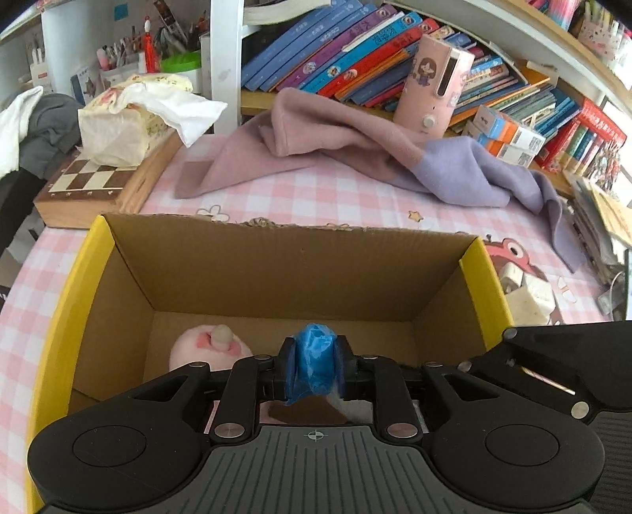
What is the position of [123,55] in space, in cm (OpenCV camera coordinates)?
(-40.8, -45.7, 38.8)

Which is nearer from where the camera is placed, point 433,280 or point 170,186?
point 433,280

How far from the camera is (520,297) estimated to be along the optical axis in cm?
25.3

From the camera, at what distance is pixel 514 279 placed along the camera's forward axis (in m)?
0.283

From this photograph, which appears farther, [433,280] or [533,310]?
[533,310]

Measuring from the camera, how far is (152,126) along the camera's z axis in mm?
237

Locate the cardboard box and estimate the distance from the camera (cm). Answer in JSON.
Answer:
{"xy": [276, 269], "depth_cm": 18.2}

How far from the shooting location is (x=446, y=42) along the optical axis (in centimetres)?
30.5

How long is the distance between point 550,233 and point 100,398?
629 mm

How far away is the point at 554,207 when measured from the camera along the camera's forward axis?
0.371 m

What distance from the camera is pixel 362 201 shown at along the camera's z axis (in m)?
0.352

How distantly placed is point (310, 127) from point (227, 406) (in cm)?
32.9

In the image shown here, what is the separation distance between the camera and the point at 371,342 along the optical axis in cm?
23.9

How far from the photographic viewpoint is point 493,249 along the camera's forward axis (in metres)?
0.345

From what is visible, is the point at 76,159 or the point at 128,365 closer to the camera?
the point at 128,365

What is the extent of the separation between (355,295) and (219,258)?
3.87 inches

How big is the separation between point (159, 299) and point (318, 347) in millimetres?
146

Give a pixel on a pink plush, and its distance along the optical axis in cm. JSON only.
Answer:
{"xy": [209, 348], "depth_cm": 16.1}

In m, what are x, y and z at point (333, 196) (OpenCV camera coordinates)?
(0.020, -0.092, 0.349)

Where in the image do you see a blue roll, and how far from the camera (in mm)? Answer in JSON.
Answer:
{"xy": [316, 356], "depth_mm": 125}
